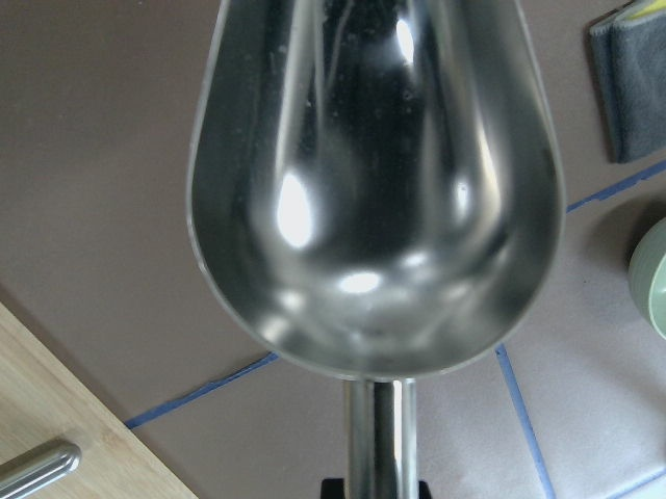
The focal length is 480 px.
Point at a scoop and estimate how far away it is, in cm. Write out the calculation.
Pixel: (376, 203)
Edge pixels: (195, 249), (554, 249)
Size in the image = 554 - 195 = 359 px
Physical size ≈ 10.2 cm
Distance = focal length × physical size / size in the image = 480 × 10.2 / 359 = 13.6 cm
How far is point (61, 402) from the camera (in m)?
0.386
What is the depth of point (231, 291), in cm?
13.1
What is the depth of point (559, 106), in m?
0.396
